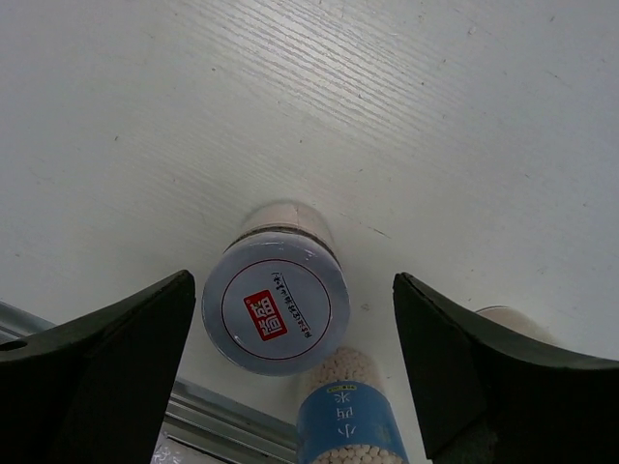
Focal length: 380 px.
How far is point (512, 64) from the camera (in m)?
0.221
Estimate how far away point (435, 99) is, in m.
0.225
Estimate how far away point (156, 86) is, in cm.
21.9
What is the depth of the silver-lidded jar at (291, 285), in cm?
15.2
